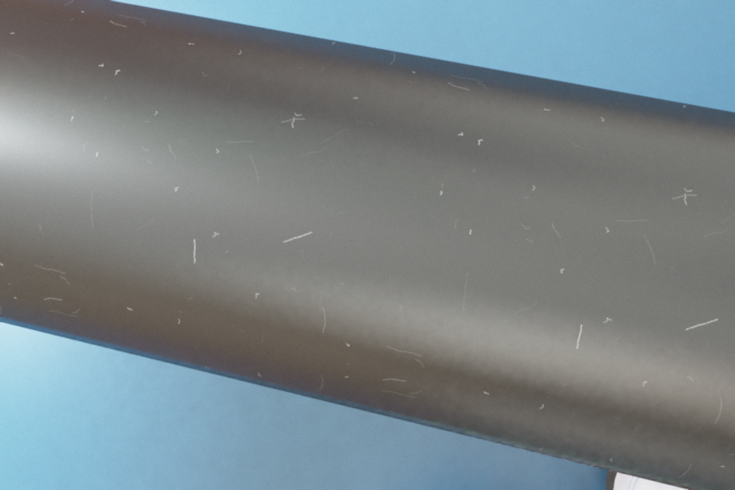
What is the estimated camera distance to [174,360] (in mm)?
150

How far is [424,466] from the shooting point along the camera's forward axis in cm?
43.5

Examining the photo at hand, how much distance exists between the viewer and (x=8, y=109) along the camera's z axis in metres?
0.133

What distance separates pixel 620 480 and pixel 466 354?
0.321 metres

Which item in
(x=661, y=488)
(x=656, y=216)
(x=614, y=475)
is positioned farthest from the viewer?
(x=614, y=475)

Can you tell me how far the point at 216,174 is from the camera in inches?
5.03

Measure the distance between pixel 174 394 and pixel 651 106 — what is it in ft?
1.153

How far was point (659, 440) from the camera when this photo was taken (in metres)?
0.126

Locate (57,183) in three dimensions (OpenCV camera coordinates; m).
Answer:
(-0.048, -0.010, 0.131)

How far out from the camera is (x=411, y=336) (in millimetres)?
127

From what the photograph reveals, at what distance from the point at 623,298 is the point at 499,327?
1.8cm

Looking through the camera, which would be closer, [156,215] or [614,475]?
[156,215]

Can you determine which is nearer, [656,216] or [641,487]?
[656,216]

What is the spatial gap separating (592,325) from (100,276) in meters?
0.076

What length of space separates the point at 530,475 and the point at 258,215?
13.63 inches

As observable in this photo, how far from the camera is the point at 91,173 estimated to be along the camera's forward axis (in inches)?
5.14

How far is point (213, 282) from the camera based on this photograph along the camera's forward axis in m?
0.131

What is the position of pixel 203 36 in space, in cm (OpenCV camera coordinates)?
(-2.8, -3.5, 14.2)

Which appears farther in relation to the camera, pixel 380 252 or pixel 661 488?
pixel 661 488

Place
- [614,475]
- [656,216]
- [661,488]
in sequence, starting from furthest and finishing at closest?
[614,475] > [661,488] > [656,216]

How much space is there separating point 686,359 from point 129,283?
0.085m

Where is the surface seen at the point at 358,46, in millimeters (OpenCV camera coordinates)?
(-2, -34, 144)

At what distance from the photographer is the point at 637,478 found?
391 millimetres
